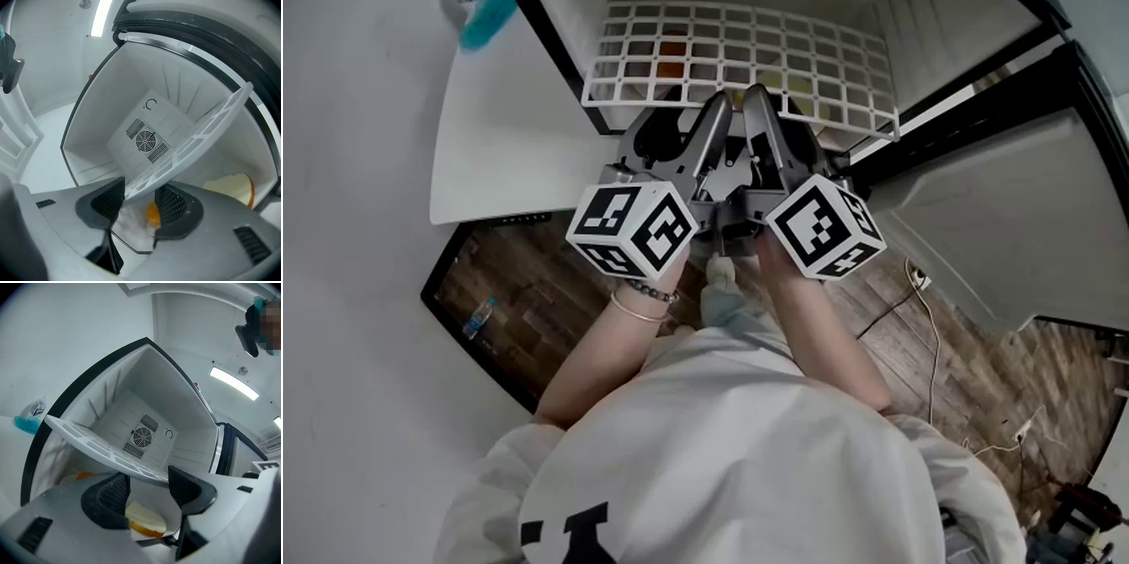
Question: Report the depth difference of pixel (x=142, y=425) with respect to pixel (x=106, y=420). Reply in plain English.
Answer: Along the optical axis, pixel (x=142, y=425) is offset behind pixel (x=106, y=420) by 5.4 cm.

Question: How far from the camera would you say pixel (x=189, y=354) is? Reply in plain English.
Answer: Along the camera's viewing axis, pixel (x=189, y=354) is 140.8 cm out.

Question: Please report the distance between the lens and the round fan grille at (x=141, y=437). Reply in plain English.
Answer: The camera sees the round fan grille at (x=141, y=437) at a depth of 32.8 cm.

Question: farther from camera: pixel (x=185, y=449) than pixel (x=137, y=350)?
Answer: yes

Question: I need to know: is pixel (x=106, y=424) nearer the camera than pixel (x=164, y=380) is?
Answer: no

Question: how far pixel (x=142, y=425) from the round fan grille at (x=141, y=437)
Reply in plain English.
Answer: The distance from pixel (x=142, y=425) to the round fan grille at (x=141, y=437) is 5.1 cm.

